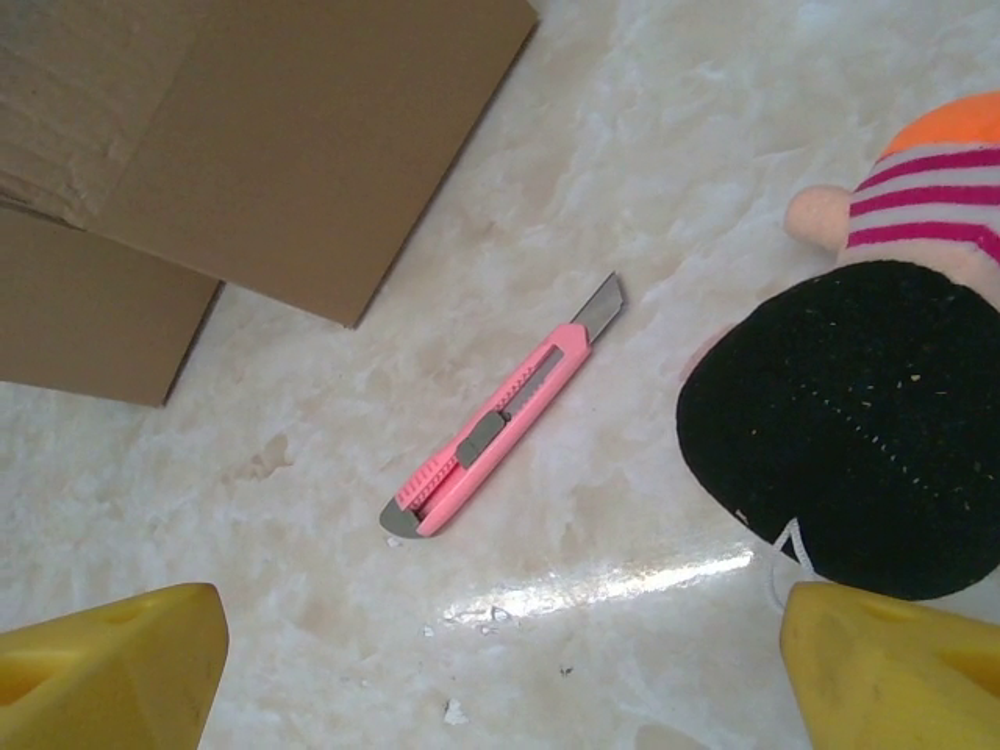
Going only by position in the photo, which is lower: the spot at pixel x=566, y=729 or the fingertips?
the spot at pixel x=566, y=729
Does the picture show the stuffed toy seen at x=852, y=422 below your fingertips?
no
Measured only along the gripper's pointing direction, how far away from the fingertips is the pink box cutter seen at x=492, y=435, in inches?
8.3 inches
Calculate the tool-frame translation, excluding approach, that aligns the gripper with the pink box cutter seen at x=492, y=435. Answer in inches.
0.1 inches to the left and 3.7 inches down
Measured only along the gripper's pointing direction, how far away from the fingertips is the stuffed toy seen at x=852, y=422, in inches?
3.0 inches
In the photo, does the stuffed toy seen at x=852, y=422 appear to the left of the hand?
no
